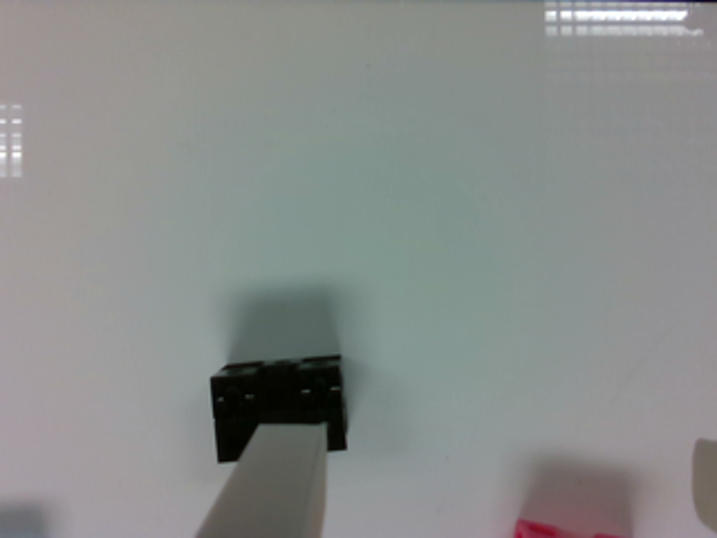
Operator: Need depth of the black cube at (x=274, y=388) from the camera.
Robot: 0.307 metres
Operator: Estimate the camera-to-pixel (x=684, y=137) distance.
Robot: 0.340 metres
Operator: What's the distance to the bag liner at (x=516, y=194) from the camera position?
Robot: Bag liner not visible
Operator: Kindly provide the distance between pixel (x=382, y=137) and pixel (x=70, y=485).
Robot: 0.230 metres
